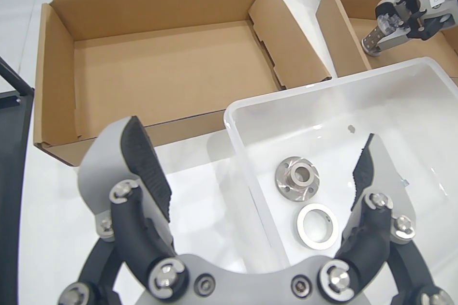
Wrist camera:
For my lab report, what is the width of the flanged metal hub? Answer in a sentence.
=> The estimated width of the flanged metal hub is 55 mm.
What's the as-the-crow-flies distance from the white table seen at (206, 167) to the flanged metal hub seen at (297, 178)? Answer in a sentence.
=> The straight-line distance between the white table and the flanged metal hub is 117 mm.
